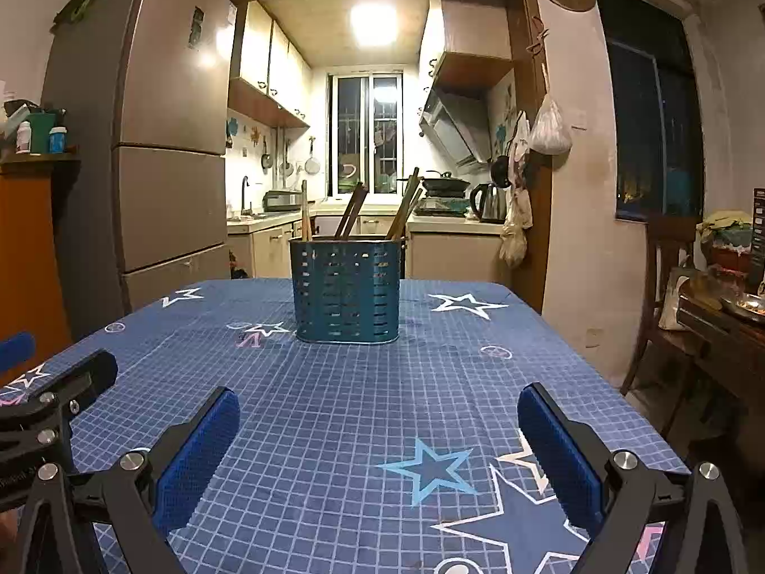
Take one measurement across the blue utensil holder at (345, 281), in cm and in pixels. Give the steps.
Actual span ≈ 14.5 cm
Opposite edges: (293, 290), (398, 290)
Span in the image = 398 - 293 = 105 px
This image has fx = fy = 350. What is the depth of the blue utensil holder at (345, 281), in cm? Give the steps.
Distance from the camera = focal length × actual span / span in the image = 350 × 14.5 / 105 = 48.3 cm
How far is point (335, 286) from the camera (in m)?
0.458
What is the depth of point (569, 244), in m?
1.321
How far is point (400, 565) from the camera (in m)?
0.151
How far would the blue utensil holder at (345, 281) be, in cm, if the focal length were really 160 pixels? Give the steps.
Distance from the camera = focal length × actual span / span in the image = 160 × 14.5 / 105 = 22.1 cm
